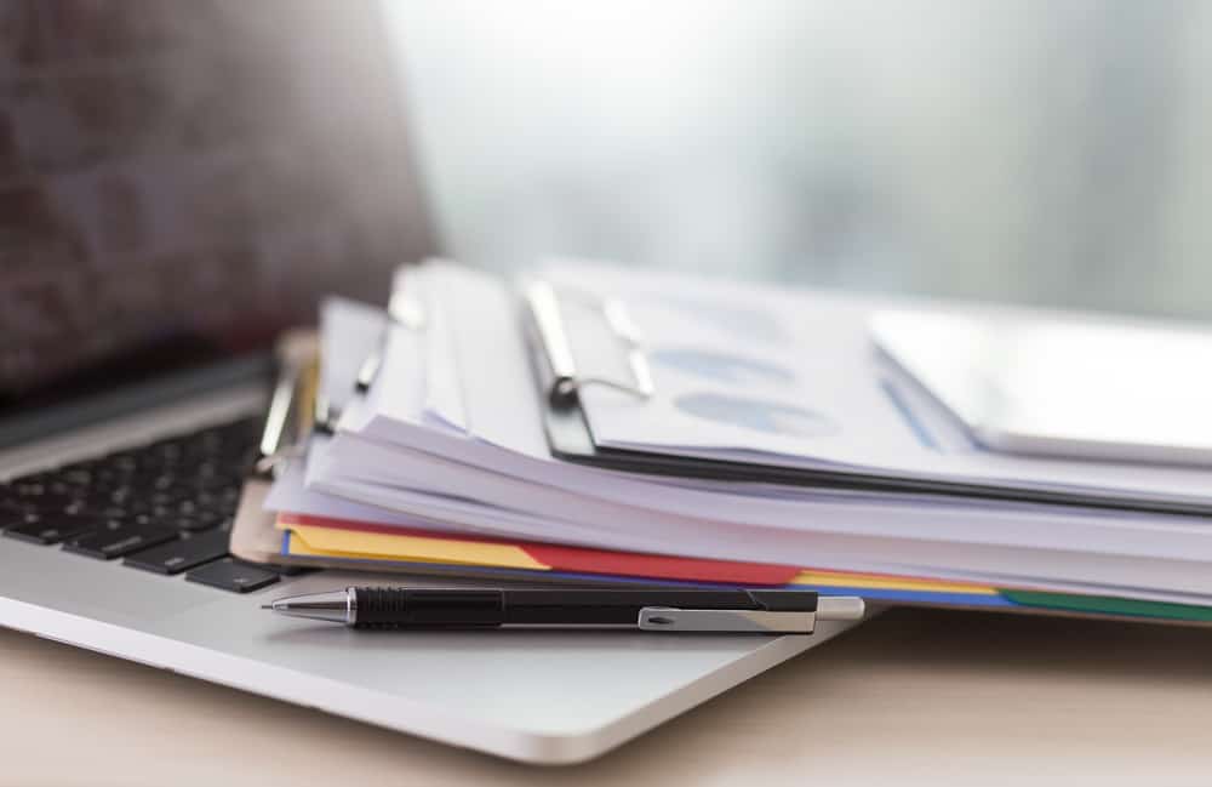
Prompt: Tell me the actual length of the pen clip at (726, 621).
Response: 4.4 cm.

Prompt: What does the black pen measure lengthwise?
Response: 14.6 cm.

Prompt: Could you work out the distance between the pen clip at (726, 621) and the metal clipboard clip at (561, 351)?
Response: 10.9 cm.

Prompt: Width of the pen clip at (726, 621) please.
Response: 0.5 cm.

